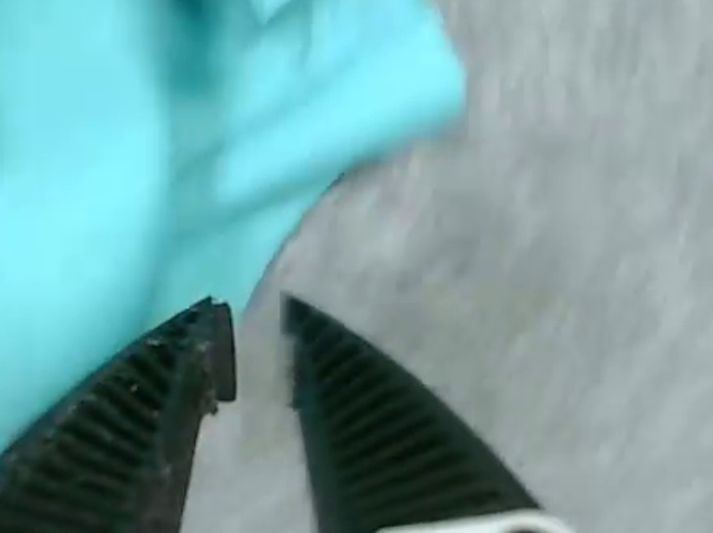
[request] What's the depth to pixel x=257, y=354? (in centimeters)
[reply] About 19.1 centimeters
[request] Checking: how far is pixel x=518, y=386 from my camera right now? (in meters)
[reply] About 0.224 meters
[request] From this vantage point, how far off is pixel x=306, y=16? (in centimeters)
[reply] About 15.6 centimeters
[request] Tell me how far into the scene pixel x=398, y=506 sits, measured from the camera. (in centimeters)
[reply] About 8.8 centimeters
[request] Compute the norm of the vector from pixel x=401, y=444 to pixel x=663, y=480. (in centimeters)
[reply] About 19.9 centimeters
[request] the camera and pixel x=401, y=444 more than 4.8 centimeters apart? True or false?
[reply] True
